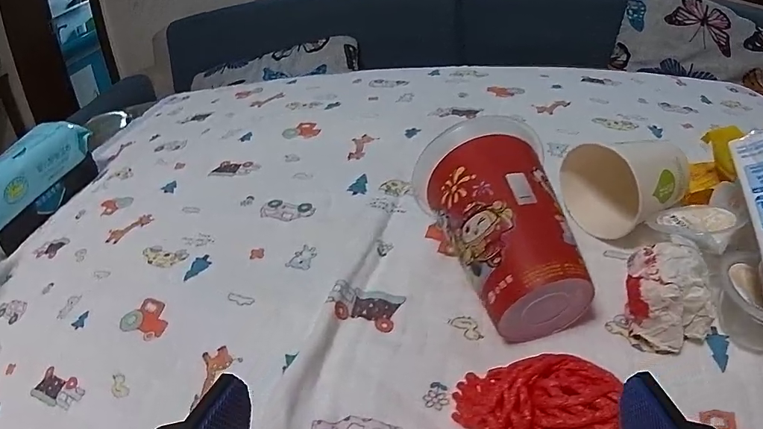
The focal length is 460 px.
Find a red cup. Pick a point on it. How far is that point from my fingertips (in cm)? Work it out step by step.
Where the fingertips would meet: pixel (430, 368), depth: about 13.1 cm
Red cup: pixel (479, 177), depth: about 25.3 cm
Ahead = object depth - fingertip depth = 25.3 - 13.1 = 12.2 cm
Right of the fingertips: about 2.7 cm
Down from the fingertips: about -7.5 cm
Distance = sqrt(ahead^2 + right^2 + down^2) = sqrt(12.2^2 + 2.7^2 + (-7.5)^2) = 14.6 cm
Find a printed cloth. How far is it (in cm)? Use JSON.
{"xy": [252, 234], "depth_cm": 35.2}
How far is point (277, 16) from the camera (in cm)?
128.1
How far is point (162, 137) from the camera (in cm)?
53.2
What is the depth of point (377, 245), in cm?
32.5
